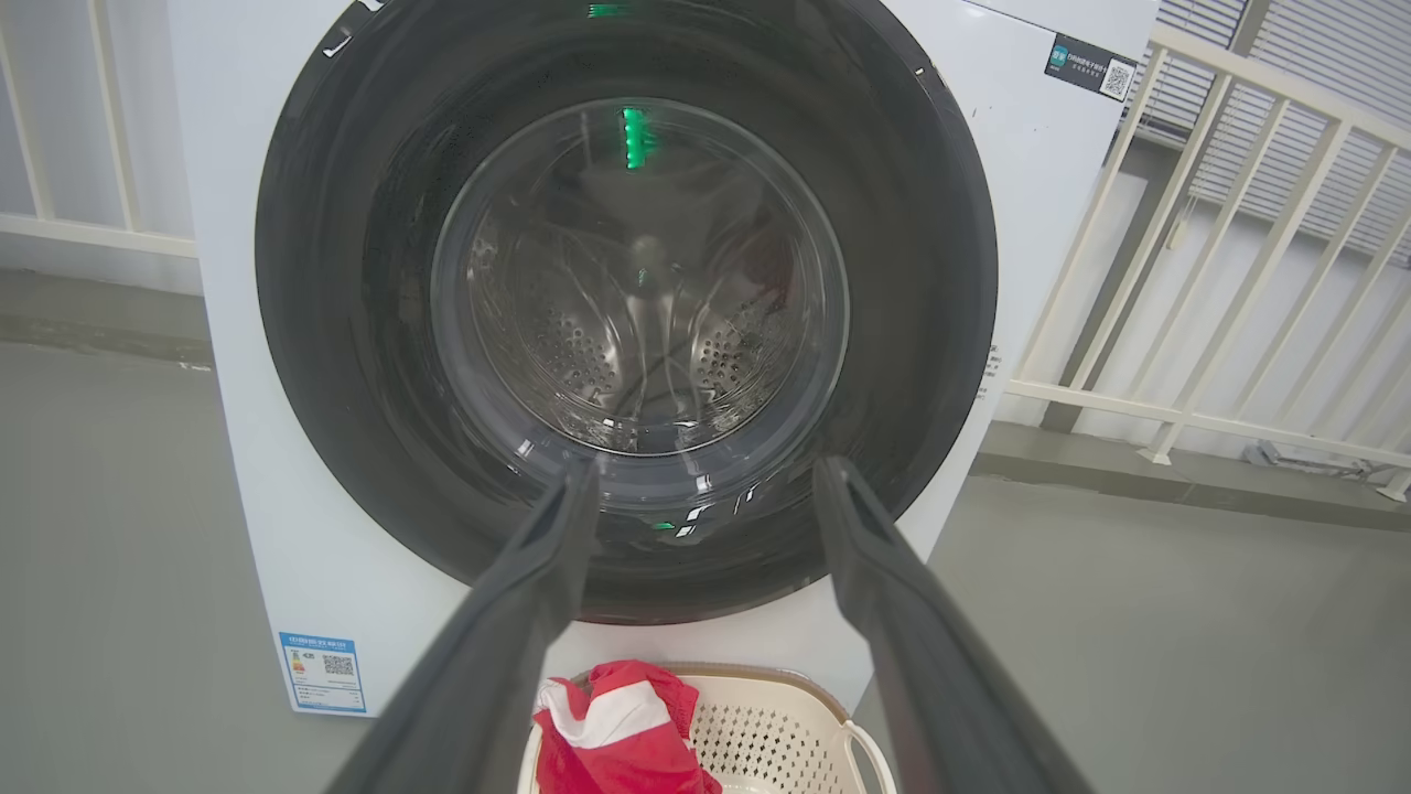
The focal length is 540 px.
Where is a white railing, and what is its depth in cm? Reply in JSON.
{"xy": [1177, 411], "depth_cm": 161.3}
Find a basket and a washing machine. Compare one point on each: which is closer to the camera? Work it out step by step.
Basket: pixel (776, 735), depth ~ 57.8 cm
Washing machine: pixel (644, 235), depth ~ 40.2 cm
Compare the depths: 40.2 < 57.8
Closer to the camera: washing machine
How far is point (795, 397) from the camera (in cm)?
45.9
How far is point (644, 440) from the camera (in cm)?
48.6
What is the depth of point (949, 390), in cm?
40.3
